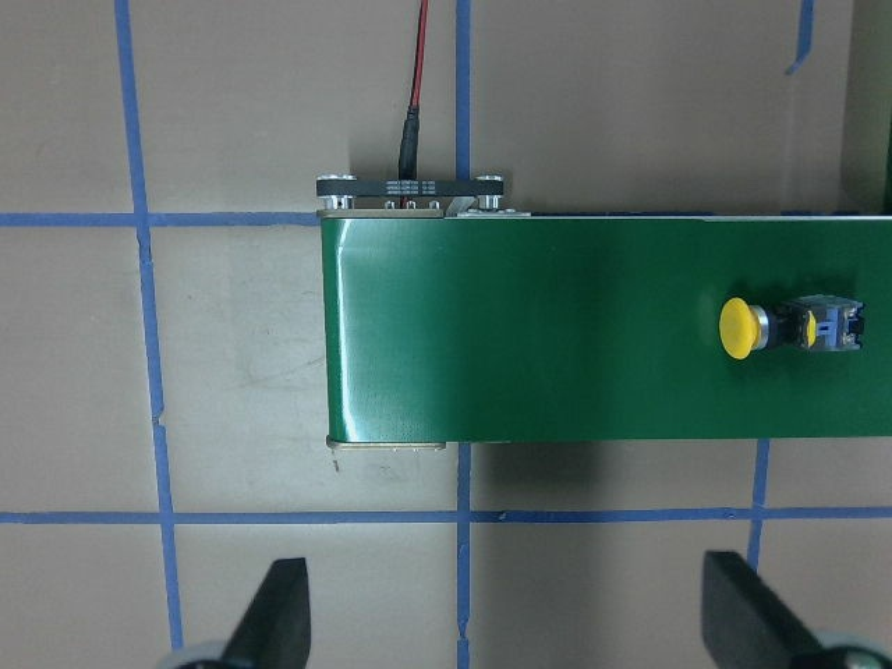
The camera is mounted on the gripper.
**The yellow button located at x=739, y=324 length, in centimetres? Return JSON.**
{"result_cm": 3.8}

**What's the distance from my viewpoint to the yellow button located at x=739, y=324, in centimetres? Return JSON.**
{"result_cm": 40.9}

